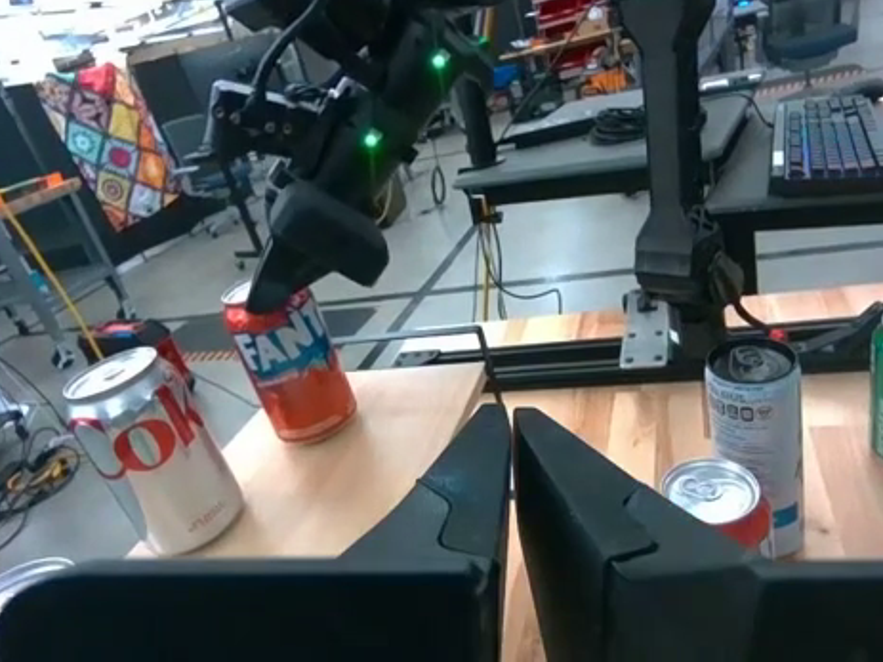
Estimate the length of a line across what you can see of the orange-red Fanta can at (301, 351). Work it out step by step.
Actual size ≈ 6.3 cm
Edges: (248, 375), (331, 339)
Size in the image = √((331 - 248)² + (375 - 339)²) = 90 px
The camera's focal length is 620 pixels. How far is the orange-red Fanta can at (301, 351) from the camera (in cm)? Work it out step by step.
Distance from the camera = focal length × actual size / size in the image = 620 × 6.3 / 90 = 43.4 cm
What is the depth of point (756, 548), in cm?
33.6
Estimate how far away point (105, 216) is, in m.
5.048
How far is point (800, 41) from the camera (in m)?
4.110
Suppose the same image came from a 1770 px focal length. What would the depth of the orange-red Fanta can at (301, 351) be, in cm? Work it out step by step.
Distance from the camera = focal length × actual size / size in the image = 1770 × 6.3 / 90 = 123.9 cm
